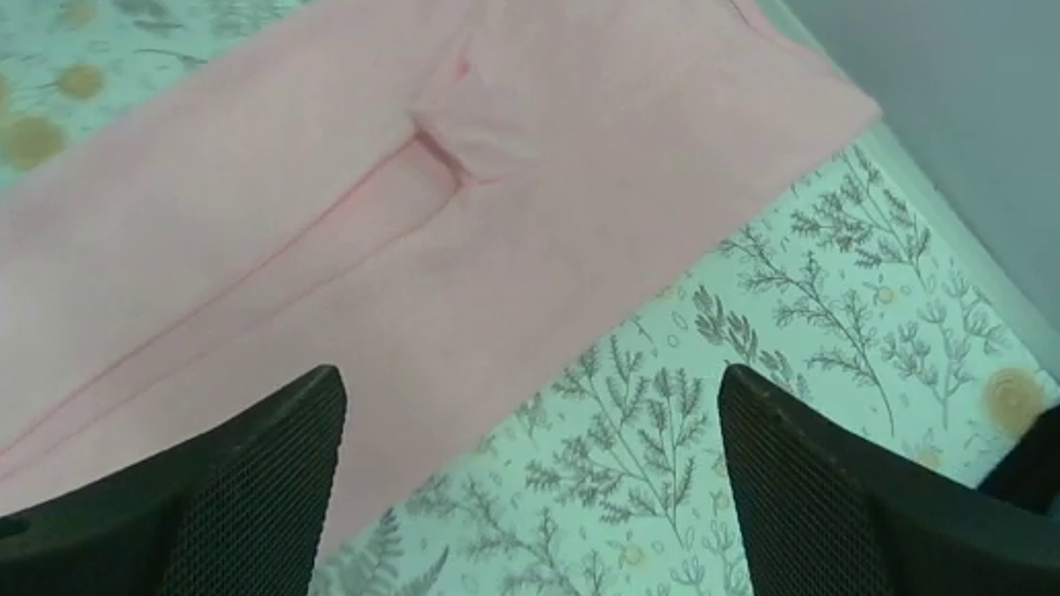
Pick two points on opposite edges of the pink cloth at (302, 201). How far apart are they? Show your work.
Physical span ≈ 23.4 cm
Endpoints: (216, 62), (457, 452)
Span in the image = √((457 - 216)² + (452 - 62)²) = 458 px
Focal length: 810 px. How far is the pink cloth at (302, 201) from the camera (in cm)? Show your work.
Distance = focal length · physical span / span in the image = 810 · 23.4 / 458 = 41.4 cm
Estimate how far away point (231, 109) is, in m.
0.410
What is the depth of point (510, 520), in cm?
39.8
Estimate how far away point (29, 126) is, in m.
0.392
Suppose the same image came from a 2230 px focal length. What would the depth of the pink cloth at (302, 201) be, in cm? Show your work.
Distance = focal length · physical span / span in the image = 2230 · 23.4 / 458 = 113.9 cm
